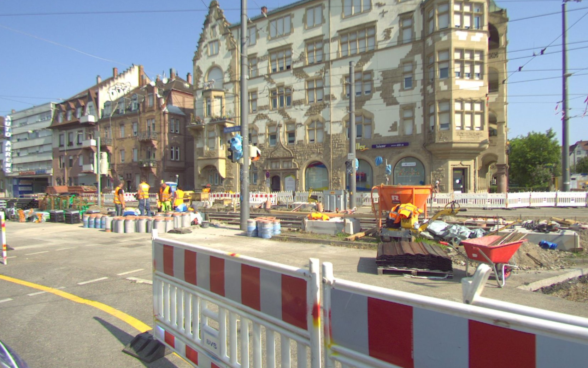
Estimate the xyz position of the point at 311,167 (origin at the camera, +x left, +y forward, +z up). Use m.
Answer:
(-1.67, 33.38, 1.50)

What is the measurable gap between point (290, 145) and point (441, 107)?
57.1 feet

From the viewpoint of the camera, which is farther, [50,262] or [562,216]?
[562,216]

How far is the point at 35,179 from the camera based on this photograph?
63.9 m

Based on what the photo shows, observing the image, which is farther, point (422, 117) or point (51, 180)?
point (51, 180)

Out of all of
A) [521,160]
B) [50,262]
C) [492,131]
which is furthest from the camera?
[521,160]

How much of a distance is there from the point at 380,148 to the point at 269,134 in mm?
11767

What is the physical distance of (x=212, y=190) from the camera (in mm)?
39263

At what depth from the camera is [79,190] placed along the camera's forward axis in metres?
46.7

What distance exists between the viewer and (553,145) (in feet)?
168

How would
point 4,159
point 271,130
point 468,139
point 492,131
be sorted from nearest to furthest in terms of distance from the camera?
point 468,139 < point 492,131 < point 271,130 < point 4,159

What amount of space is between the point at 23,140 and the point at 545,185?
86555 millimetres

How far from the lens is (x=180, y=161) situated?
46.2 m

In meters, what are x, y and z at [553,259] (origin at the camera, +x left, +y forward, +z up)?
(-5.00, 6.87, -1.41)

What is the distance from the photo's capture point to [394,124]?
28.9m

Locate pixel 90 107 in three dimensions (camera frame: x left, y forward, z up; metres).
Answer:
(31.02, 53.34, 11.34)

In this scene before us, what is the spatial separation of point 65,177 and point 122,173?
52.1 ft

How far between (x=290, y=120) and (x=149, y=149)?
71.5ft

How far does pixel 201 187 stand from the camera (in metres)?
40.2

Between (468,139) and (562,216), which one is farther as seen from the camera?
(468,139)

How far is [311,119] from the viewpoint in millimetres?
32978

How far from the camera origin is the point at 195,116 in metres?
40.8

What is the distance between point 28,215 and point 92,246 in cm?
951
